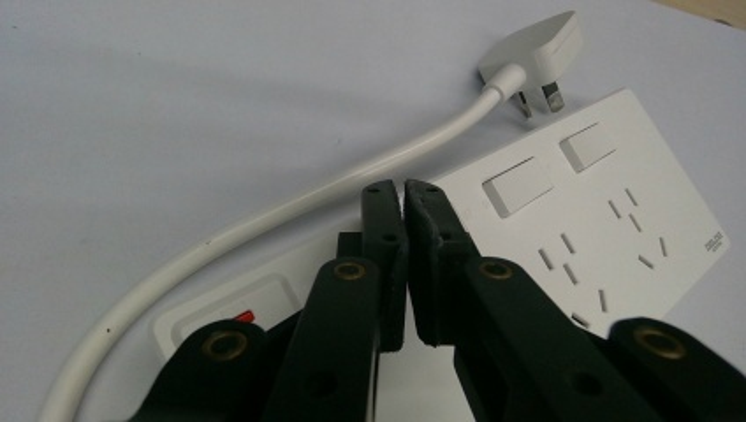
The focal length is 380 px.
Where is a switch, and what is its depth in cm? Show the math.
Position in the image: (521, 183)
Opposite edges: (508, 170), (527, 202)
Span in the image = sqrt((527 - 508)^2 + (202 - 170)^2) = 37 px
Physical span ≈ 1.3 cm
Distance = focal length * physical span / span in the image = 380 * 1.3 / 37 = 13.4 cm
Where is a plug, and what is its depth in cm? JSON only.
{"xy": [542, 48], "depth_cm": 14.7}
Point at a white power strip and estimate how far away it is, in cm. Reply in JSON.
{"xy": [579, 204], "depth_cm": 14.2}
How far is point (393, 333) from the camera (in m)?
0.08
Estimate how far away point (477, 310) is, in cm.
6.9
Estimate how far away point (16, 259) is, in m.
0.10
